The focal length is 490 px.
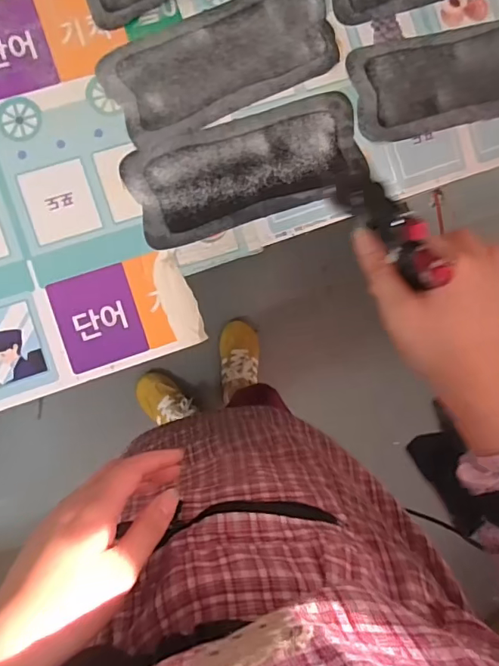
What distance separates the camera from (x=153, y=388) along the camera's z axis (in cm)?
118.0

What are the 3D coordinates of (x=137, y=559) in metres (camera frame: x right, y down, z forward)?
(-0.064, 0.129, 0.293)

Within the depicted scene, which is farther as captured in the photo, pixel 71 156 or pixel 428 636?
pixel 71 156

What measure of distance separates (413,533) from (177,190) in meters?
0.390

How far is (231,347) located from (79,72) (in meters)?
0.825

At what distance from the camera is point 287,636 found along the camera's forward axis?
0.201 metres

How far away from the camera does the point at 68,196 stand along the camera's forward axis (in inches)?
17.55

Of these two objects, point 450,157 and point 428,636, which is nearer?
point 428,636

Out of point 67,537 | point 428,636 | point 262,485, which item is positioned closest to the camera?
point 428,636

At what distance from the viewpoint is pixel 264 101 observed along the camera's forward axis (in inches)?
17.99

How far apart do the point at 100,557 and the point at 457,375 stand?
233mm

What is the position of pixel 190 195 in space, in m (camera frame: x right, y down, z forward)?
(-0.056, -0.131, 0.454)

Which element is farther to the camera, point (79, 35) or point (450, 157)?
point (450, 157)

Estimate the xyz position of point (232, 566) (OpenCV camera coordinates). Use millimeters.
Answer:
(-11, 145, 322)

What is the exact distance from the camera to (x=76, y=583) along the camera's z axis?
0.268 metres

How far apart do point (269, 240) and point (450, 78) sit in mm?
242

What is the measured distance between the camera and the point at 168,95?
0.439 metres

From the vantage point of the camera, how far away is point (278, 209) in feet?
1.546

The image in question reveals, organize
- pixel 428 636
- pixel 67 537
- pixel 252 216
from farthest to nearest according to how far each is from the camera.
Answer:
pixel 252 216, pixel 67 537, pixel 428 636

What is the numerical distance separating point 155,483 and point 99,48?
0.382m

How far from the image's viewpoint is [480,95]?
1.576ft

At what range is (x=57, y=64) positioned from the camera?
1.403 ft

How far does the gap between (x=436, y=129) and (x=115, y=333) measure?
37.7cm
